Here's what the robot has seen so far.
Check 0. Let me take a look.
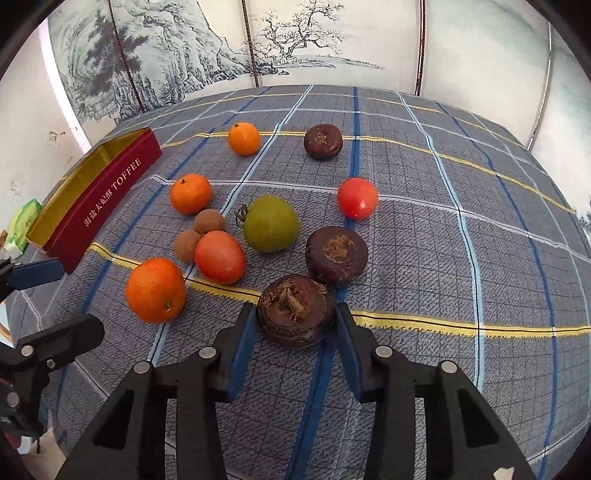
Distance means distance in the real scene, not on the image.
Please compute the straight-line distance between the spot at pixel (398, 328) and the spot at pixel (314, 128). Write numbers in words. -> two hundred three millimetres
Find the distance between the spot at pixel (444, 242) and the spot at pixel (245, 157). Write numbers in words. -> two hundred twenty-one millimetres
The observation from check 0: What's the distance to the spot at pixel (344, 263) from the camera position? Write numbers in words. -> one hundred twenty-five millimetres
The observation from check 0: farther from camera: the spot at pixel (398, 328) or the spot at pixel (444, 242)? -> the spot at pixel (444, 242)
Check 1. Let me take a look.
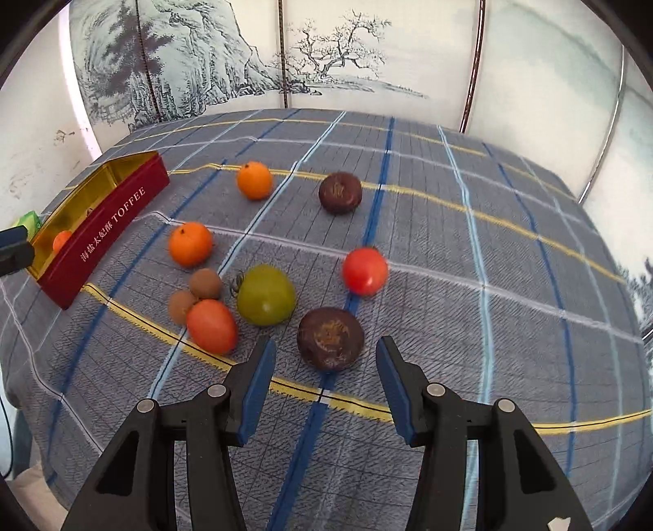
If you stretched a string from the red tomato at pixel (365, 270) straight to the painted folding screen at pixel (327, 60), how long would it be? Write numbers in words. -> six hundred thirty-two millimetres
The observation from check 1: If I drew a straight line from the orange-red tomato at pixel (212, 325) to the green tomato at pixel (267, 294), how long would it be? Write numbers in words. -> thirty-seven millimetres
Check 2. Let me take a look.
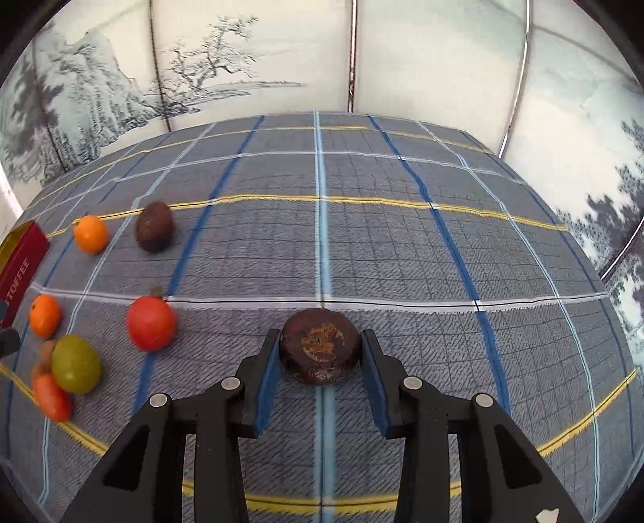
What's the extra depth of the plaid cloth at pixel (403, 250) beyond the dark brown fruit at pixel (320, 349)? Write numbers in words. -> sixty-eight millimetres
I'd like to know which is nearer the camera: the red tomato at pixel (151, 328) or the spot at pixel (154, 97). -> the red tomato at pixel (151, 328)
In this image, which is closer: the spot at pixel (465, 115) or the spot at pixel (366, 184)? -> the spot at pixel (366, 184)
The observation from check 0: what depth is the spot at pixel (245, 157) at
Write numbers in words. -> two hundred forty-two millimetres
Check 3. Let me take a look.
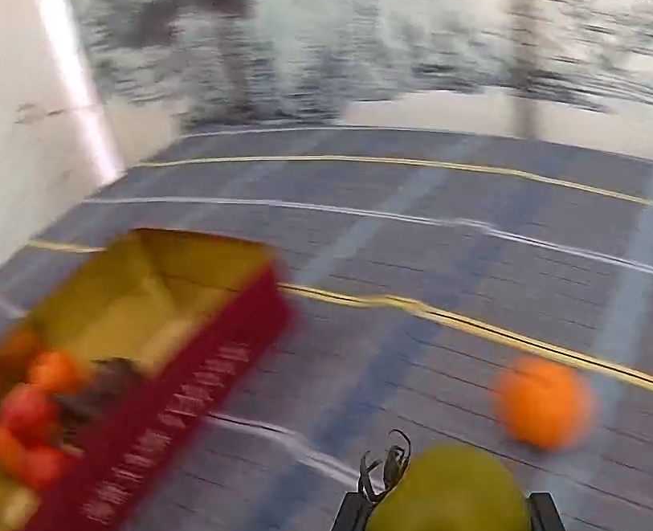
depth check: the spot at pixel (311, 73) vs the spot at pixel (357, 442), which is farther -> the spot at pixel (311, 73)
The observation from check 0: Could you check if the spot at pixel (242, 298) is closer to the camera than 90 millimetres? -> no
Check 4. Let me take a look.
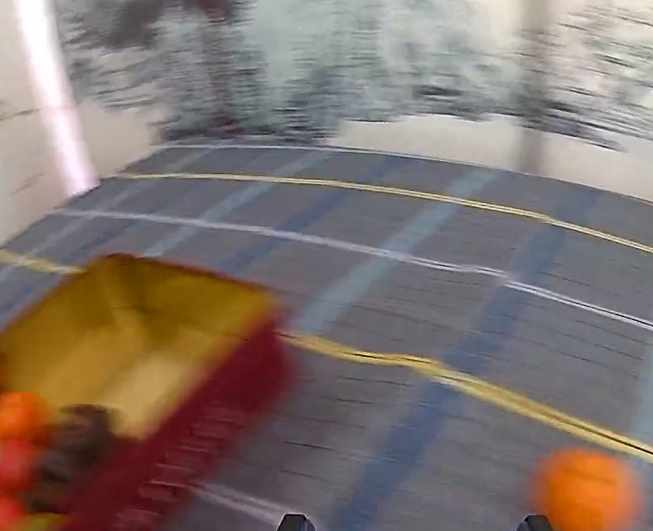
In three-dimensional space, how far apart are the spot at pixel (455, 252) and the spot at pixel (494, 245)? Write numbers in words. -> thirty-two millimetres
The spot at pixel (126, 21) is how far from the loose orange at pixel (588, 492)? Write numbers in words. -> one thousand five millimetres
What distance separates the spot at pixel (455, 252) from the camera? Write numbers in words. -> three hundred sixty-nine millimetres
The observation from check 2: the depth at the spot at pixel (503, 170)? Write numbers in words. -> two hundred ninety-six millimetres
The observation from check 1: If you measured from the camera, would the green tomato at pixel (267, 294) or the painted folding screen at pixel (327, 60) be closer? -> the green tomato
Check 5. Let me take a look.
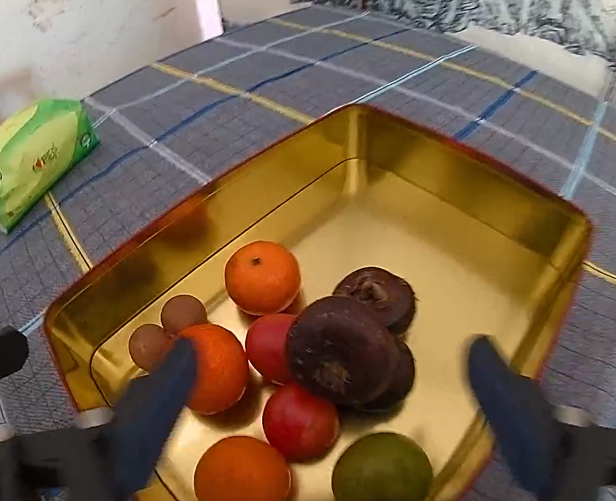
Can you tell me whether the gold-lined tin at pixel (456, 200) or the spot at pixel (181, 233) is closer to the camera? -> the spot at pixel (181, 233)
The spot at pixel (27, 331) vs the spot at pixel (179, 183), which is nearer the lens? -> the spot at pixel (27, 331)
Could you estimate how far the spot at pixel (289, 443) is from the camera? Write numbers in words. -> one hundred thirty-three millimetres
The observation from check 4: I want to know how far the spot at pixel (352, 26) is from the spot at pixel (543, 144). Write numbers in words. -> three hundred two millimetres
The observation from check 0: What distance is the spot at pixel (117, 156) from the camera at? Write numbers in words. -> two hundred eight millimetres
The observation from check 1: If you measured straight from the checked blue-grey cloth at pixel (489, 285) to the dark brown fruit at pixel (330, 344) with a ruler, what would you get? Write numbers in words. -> one hundred forty-seven millimetres
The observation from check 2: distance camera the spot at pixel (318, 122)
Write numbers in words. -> three hundred sixty-eight millimetres
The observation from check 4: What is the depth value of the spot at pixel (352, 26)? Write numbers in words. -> six hundred fifty-five millimetres
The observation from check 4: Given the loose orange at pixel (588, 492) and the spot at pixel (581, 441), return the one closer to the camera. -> the loose orange at pixel (588, 492)
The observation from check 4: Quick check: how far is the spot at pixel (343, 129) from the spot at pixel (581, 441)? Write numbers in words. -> six hundred nineteen millimetres
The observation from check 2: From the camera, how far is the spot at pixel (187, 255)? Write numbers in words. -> one hundred sixty-eight millimetres
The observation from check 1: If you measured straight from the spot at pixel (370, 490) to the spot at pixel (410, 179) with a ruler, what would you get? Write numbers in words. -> three hundred four millimetres
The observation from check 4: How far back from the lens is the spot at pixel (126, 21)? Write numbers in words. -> eight hundred thirty-seven millimetres
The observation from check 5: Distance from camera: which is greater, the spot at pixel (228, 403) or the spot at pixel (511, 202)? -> the spot at pixel (511, 202)
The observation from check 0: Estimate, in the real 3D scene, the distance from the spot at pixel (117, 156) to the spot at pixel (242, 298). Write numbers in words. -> two hundred fifty-seven millimetres
